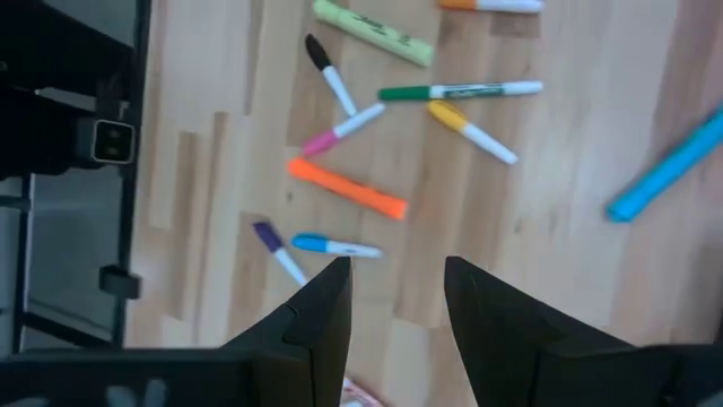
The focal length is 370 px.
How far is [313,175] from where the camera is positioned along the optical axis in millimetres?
346

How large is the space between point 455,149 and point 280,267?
20.8 centimetres

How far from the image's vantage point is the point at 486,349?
78 millimetres

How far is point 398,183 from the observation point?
338 mm

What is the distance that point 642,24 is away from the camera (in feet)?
0.913

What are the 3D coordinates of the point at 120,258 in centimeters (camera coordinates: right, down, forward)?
(-29.2, 6.4, 43.6)

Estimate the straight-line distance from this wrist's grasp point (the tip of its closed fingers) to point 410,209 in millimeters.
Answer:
230

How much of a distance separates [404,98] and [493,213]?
127 millimetres

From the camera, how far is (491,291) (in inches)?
3.18

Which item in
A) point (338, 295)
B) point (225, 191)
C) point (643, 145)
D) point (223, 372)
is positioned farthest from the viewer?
point (225, 191)

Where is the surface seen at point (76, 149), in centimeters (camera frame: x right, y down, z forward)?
(-29.9, -5.8, 37.8)

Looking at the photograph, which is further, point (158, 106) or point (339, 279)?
point (158, 106)

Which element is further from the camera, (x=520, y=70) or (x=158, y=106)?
(x=158, y=106)

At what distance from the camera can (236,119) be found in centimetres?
38.2

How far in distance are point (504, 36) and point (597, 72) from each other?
7.8 centimetres

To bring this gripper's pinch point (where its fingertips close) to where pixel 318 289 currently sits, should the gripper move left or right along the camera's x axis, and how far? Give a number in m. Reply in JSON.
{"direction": "left", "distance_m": 0.021}

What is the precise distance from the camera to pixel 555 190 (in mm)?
302

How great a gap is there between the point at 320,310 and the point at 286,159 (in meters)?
0.312

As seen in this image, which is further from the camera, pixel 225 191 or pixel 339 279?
pixel 225 191

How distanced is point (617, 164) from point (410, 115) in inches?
6.76

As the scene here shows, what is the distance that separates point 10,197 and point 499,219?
2157 millimetres

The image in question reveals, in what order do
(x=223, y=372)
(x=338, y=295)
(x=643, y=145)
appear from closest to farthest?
1. (x=223, y=372)
2. (x=338, y=295)
3. (x=643, y=145)

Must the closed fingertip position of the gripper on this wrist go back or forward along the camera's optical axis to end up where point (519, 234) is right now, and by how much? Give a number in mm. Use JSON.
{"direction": "forward", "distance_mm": 202}

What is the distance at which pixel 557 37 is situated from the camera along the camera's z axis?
29.5cm

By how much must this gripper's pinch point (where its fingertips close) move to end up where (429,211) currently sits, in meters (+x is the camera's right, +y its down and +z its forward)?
(0.050, -0.013, 0.222)

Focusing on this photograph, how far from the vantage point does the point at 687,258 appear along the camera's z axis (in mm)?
279

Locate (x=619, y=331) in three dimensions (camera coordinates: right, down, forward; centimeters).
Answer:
(20.8, 10.3, 29.4)
